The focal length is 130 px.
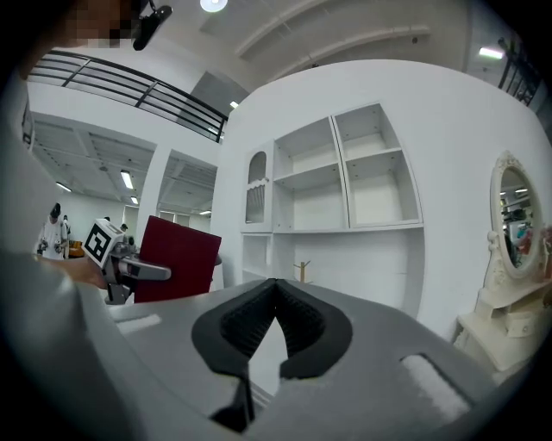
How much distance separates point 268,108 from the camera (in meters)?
1.290

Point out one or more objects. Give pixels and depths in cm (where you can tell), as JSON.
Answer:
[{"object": "shelves", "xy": [344, 172], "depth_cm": 52.0}, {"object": "oval mirror", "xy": [516, 219]}, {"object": "book", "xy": [178, 259], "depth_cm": 21.0}]

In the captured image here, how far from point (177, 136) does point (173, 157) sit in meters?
0.318

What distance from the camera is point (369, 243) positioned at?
0.613m

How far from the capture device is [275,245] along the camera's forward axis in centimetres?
73.5

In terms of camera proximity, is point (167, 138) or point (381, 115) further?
point (167, 138)

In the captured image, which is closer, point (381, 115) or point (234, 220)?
point (381, 115)

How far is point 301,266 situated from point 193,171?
2520mm

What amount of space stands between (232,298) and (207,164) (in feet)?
7.347

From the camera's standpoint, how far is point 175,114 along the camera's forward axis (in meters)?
1.522

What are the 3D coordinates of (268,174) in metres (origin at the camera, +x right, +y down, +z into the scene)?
(-0.050, -0.275, 0.786)

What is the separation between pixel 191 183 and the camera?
256.5 cm

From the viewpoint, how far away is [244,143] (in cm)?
148.9

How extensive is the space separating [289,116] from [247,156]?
0.614m

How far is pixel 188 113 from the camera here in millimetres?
1638

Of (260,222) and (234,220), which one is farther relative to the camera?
(234,220)

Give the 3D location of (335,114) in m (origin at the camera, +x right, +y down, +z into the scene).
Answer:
(0.319, -0.559, 0.557)

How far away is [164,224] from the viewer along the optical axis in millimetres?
209
